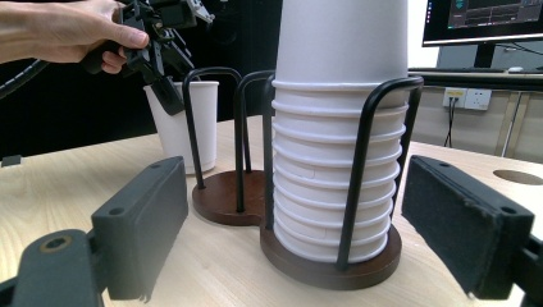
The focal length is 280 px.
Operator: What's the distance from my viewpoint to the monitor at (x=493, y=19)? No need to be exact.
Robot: It's 134 centimetres away.
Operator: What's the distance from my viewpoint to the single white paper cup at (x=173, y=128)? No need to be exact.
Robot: It's 33 centimetres away.
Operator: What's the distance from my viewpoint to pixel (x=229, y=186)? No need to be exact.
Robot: It's 29 centimetres away.
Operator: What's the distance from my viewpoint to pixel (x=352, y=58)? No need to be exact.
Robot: It's 14 centimetres away.
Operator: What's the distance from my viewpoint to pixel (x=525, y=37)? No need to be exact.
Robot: It's 129 centimetres away.
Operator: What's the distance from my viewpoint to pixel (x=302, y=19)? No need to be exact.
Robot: It's 15 centimetres away.
